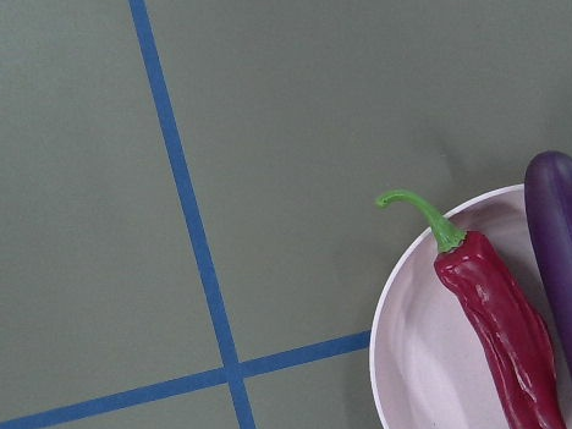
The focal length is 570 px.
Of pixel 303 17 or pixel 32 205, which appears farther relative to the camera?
pixel 32 205

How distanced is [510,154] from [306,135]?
0.412ft

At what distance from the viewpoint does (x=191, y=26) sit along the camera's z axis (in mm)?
366

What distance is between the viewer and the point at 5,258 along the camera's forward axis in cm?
38.4

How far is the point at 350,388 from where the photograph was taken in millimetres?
351

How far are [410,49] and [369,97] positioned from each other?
3.8 cm

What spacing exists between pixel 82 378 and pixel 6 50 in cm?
22.2

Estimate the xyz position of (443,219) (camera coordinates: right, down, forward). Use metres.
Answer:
(0.086, 0.003, 0.308)

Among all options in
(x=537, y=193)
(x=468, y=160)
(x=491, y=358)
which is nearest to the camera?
(x=537, y=193)

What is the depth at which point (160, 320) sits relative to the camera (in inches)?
14.51

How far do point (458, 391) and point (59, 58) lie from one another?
13.01 inches

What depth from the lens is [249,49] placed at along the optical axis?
1.185ft

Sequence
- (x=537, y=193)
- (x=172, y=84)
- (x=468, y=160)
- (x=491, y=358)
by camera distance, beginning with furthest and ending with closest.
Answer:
1. (x=172, y=84)
2. (x=468, y=160)
3. (x=491, y=358)
4. (x=537, y=193)

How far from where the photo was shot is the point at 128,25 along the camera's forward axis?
372 millimetres

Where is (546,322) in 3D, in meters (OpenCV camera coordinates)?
(0.152, 0.063, 0.324)

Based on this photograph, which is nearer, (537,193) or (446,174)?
(537,193)

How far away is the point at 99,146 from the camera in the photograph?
375 mm

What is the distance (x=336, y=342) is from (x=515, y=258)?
11.9 centimetres

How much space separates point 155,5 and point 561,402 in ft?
1.15

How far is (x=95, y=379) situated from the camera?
0.37 meters

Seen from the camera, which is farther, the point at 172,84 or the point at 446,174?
the point at 172,84

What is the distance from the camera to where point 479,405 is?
33.5cm

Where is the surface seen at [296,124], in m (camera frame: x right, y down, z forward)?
(0.007, -0.057, 0.357)
